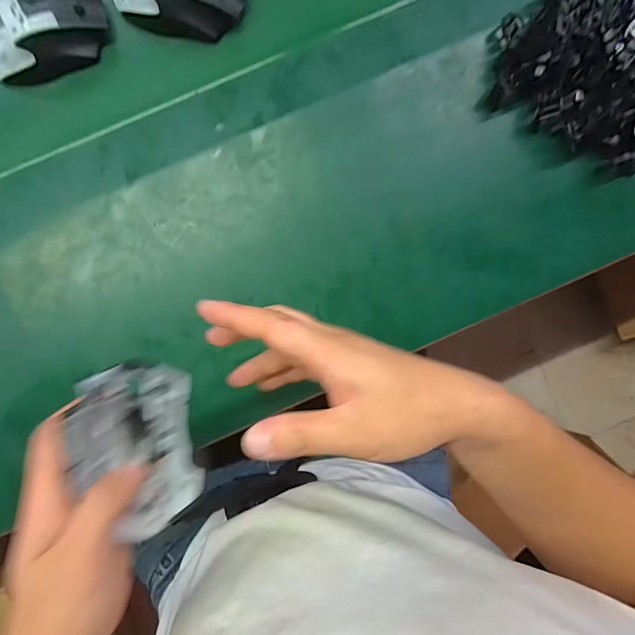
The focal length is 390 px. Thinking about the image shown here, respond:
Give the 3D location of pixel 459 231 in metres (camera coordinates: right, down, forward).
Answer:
(0.135, -0.081, 0.408)

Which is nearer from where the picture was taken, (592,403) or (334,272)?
(334,272)

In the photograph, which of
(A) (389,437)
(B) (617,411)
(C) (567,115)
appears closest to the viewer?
(A) (389,437)

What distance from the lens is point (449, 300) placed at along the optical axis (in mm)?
396

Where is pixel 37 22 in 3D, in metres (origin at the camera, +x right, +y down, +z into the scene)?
(-0.226, -0.235, 0.314)

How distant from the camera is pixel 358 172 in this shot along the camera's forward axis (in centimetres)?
38.2

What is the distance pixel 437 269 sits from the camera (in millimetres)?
399

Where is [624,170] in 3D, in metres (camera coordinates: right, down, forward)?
(0.287, -0.135, 0.421)

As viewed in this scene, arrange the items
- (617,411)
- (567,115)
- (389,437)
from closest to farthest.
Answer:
1. (389,437)
2. (567,115)
3. (617,411)

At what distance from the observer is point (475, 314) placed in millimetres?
399

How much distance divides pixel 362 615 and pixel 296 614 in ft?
0.151

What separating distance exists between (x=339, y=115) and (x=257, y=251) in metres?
0.141

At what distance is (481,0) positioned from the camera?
40.7cm

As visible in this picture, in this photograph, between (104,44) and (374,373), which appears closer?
(374,373)

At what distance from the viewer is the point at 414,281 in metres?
0.393

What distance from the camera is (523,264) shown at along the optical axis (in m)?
0.416

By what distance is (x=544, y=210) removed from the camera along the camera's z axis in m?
0.422

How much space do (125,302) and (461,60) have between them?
384 mm

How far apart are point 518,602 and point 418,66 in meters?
0.424

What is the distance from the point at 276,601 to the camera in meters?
0.251

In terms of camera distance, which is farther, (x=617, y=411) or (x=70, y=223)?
(x=617, y=411)

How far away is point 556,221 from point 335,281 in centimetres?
22.7

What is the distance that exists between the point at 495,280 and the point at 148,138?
1.156ft
